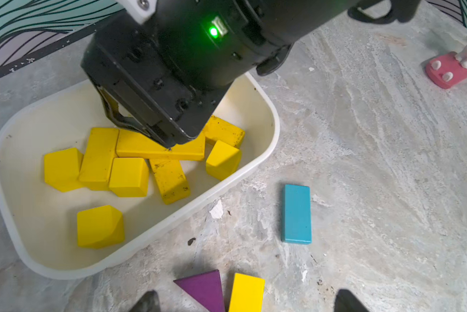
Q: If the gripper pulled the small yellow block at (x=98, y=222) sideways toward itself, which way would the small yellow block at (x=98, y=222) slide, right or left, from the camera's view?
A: Right.
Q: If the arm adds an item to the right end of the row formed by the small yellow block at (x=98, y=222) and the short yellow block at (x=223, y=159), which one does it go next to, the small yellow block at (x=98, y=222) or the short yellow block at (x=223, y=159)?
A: The short yellow block.
